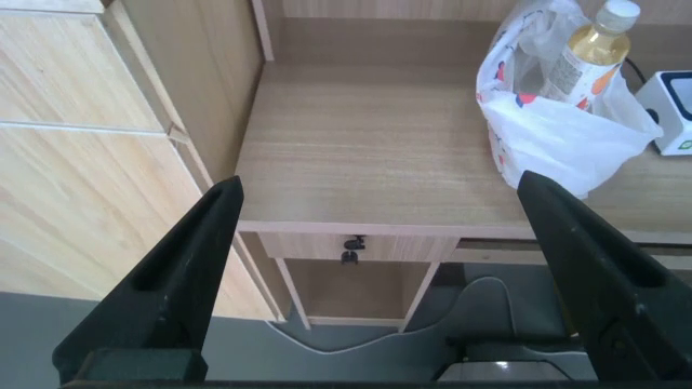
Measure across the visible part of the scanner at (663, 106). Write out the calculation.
Actual span ≈ 12.3 cm
Opposite edges: (663, 71), (663, 156)
Span in pixels = 156 − 71 = 85 px
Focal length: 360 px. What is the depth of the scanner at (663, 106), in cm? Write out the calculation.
Distance = focal length × actual span / span in pixels = 360 × 12.3 / 85 = 52.1 cm
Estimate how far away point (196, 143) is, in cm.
43.6
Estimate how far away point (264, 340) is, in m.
1.056
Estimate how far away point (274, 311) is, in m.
0.945
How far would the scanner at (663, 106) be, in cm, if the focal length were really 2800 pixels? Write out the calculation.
Distance = focal length × actual span / span in pixels = 2800 × 12.3 / 85 = 405.2 cm
